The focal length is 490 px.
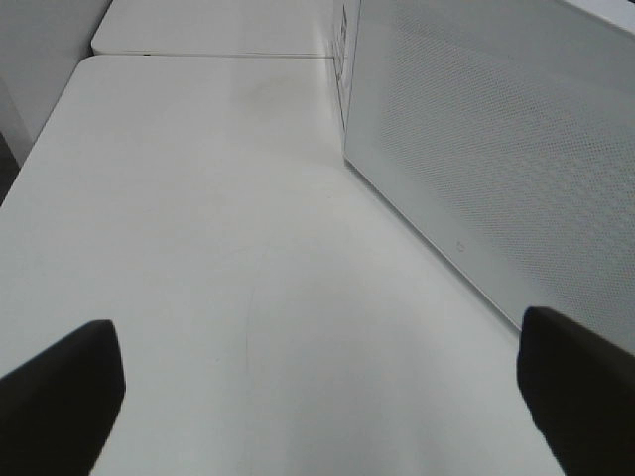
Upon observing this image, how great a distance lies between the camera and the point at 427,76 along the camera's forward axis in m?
0.383

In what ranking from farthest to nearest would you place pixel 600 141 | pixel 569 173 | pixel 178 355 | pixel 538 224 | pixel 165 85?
pixel 165 85 → pixel 178 355 → pixel 538 224 → pixel 569 173 → pixel 600 141

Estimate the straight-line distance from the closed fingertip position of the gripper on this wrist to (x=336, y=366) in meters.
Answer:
0.283

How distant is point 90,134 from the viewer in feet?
1.886

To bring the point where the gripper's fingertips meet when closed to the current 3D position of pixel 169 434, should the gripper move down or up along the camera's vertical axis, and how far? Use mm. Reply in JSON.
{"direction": "down", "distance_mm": 123}

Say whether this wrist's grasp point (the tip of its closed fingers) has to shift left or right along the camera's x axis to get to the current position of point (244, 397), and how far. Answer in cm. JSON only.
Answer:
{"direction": "left", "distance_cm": 5.3}

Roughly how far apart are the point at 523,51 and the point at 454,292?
22.0cm

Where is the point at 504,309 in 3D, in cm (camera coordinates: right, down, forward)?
(15.8, 7.8, 41.2)

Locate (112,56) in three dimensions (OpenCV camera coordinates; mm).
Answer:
(-285, -225, 693)

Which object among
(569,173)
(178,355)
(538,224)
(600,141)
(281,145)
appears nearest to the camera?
(600,141)

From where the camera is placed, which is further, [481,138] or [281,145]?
[281,145]

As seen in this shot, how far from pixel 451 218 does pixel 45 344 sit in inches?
13.73

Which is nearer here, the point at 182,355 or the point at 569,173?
the point at 569,173

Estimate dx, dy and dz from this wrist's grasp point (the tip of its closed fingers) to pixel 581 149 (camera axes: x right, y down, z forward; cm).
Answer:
(15.8, -7.2, 17.3)

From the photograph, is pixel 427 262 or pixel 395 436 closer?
pixel 395 436

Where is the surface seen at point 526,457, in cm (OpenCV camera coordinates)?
(14.8, 17.0, 34.8)

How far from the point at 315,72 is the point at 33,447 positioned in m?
0.647

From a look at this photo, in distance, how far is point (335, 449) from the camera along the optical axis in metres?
0.346

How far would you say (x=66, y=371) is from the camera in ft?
0.316

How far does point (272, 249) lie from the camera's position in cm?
46.8

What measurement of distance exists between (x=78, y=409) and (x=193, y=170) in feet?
1.499

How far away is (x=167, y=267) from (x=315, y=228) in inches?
5.71

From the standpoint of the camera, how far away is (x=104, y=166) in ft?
1.768

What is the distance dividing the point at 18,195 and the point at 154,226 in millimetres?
149

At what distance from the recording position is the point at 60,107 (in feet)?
1.990

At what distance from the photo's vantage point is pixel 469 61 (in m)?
0.342

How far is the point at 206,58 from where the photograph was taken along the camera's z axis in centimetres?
70.0
